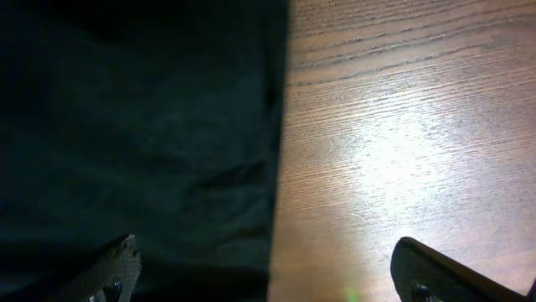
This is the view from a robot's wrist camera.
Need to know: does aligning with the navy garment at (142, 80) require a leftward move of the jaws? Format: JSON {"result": true}
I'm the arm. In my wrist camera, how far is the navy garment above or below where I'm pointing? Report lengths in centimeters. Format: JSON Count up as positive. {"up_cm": 4.1}
